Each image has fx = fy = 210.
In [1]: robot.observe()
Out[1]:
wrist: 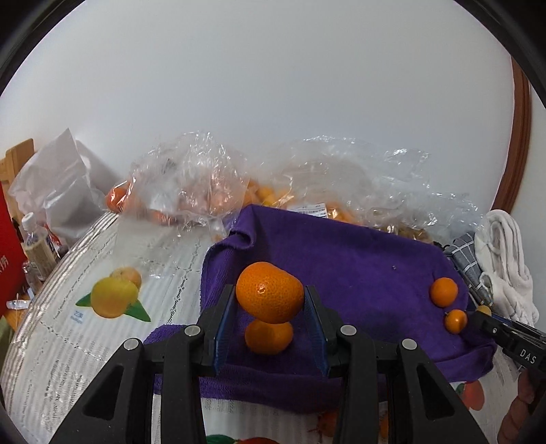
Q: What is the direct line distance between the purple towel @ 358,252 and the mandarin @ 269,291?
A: About 0.211 m
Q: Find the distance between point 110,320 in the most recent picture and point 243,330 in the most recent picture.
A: About 0.122 m
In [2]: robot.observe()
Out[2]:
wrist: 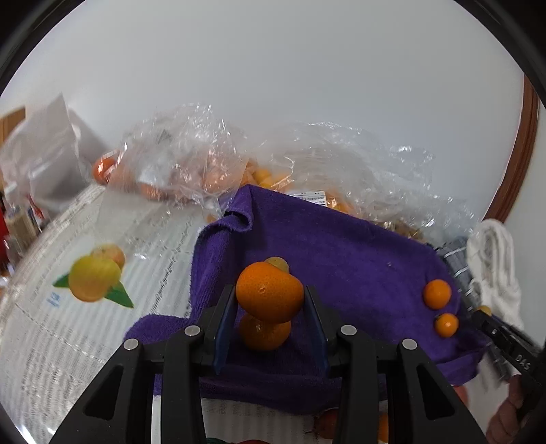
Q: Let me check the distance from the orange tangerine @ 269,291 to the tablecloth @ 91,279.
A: About 0.154 m
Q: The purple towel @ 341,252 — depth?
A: About 0.250 m
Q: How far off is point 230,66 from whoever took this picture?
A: About 0.249 m
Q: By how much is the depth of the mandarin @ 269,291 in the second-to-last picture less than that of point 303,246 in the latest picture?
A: 0.137 m
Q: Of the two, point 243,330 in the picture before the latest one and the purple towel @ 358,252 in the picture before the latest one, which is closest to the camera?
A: Point 243,330 in the picture before the latest one
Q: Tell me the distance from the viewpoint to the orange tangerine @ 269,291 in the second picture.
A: About 0.101 m
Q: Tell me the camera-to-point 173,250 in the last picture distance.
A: About 0.185 m
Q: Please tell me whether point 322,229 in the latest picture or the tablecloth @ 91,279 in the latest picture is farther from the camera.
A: Point 322,229 in the latest picture
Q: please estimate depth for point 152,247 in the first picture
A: About 0.221 m
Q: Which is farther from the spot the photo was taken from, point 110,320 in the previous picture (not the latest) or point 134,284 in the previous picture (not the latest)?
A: Point 134,284 in the previous picture (not the latest)
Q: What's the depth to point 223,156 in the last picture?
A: About 0.239 m
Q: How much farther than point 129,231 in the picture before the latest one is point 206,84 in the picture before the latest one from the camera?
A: About 0.044 m
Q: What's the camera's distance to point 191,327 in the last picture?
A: About 0.075 m
